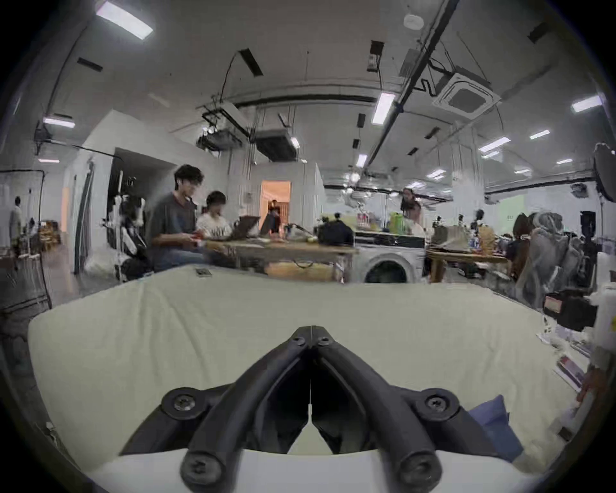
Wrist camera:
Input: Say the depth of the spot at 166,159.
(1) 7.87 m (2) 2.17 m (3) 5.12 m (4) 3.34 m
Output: (4)
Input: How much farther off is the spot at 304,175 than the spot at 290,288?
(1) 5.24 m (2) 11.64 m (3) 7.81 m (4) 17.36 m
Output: (1)
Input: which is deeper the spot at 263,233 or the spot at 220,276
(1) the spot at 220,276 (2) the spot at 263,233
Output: (2)
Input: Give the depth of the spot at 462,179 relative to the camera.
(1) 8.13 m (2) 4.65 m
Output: (2)
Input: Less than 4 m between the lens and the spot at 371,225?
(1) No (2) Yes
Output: (2)
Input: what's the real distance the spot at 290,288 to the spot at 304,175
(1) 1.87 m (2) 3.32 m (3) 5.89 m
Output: (3)
